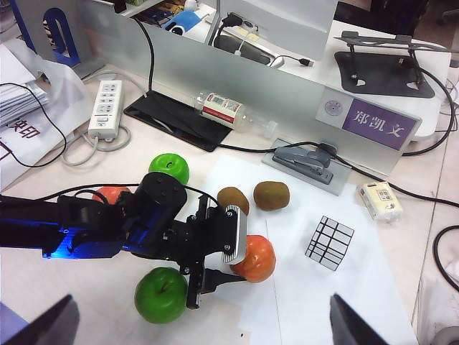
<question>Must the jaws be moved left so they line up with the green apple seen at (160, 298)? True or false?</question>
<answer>True</answer>
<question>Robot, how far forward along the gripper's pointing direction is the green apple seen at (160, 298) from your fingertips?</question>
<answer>Approximately 23.8 centimetres</answer>
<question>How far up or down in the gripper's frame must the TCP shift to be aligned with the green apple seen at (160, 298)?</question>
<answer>Down: 31.6 centimetres</answer>
